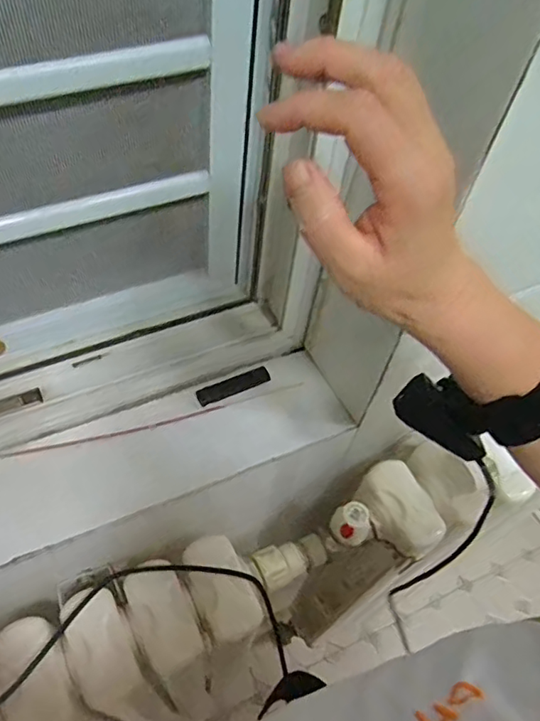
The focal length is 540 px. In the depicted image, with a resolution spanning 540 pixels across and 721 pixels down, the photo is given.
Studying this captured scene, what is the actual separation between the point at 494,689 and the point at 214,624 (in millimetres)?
280

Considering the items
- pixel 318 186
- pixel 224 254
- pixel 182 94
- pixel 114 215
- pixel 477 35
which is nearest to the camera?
pixel 318 186

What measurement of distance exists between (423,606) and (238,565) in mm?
1183

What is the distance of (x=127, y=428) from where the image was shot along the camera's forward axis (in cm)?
55.2

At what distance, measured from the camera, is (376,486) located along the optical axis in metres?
0.578

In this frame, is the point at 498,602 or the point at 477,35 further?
the point at 498,602

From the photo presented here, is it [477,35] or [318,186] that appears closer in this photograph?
[318,186]

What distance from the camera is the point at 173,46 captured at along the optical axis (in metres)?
0.393

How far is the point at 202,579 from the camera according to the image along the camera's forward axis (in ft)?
1.625

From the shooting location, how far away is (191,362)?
59.2cm

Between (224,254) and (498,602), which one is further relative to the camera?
(498,602)

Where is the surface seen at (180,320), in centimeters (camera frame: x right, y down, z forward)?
(-9.7, -4.2, 57.9)

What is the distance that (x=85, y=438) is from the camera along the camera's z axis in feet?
1.764

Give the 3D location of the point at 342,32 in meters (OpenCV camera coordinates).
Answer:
(0.044, -0.203, 0.352)

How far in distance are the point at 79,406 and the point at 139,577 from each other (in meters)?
0.179

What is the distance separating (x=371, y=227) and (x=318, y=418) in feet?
1.068

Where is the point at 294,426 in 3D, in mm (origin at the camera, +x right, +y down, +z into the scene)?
(24, 68, 560)

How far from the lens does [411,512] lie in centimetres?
56.0

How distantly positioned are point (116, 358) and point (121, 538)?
0.193m

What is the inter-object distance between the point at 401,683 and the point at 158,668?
0.255m

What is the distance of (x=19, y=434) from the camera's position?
51.0cm

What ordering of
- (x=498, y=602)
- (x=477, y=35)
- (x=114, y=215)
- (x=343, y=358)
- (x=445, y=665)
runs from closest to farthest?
(x=445, y=665)
(x=477, y=35)
(x=114, y=215)
(x=343, y=358)
(x=498, y=602)

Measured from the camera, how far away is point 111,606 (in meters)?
0.475
